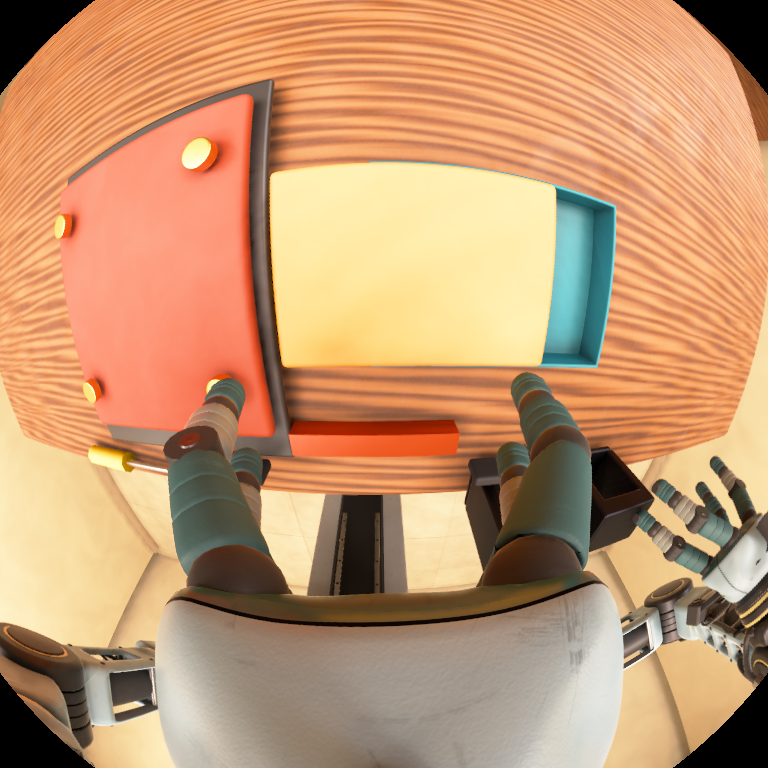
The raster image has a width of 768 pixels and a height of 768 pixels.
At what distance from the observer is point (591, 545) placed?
0.19 m

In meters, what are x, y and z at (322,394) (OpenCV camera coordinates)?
(-0.051, 0.009, 0.237)

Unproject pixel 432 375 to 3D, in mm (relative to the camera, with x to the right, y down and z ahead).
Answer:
(39, -7, 231)

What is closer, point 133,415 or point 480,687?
point 480,687

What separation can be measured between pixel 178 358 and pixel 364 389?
0.16m

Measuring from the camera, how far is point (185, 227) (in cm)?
14.7

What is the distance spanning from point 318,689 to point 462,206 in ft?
0.60

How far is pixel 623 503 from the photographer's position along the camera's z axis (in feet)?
0.59

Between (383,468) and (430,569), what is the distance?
6.572 feet

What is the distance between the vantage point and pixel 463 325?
0.16 metres

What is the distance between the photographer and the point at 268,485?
0.28 meters

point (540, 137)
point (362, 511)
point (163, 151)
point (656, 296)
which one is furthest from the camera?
point (362, 511)

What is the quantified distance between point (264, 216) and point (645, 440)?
0.49 meters

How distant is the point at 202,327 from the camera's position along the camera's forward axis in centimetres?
17.9

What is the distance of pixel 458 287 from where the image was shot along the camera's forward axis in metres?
0.15

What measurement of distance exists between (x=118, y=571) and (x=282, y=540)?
1.63 meters

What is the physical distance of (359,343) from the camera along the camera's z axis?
0.17 metres

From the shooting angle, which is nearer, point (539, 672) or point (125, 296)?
point (539, 672)

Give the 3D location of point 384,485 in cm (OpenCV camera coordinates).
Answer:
(0.1, 10.2, 28.0)

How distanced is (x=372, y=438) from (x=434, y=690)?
0.21 meters

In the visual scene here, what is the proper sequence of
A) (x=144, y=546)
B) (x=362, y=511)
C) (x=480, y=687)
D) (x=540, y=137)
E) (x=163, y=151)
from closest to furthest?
(x=480, y=687) < (x=163, y=151) < (x=540, y=137) < (x=362, y=511) < (x=144, y=546)

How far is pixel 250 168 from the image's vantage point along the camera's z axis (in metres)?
0.15

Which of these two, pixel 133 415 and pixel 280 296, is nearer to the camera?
pixel 280 296
